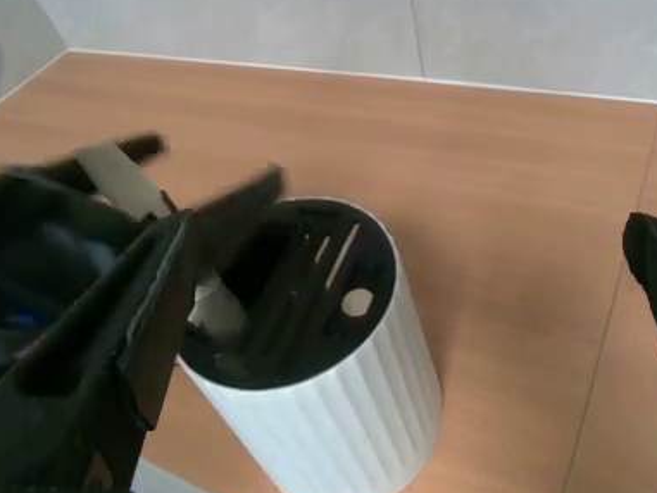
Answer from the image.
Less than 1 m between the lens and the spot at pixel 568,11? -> yep
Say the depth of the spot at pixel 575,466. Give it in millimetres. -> 422 mm
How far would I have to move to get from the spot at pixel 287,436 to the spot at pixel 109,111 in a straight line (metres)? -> 0.791 m
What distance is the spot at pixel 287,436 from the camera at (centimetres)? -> 34.8 cm
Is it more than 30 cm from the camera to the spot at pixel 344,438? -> yep
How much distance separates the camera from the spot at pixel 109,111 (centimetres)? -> 97.5 cm
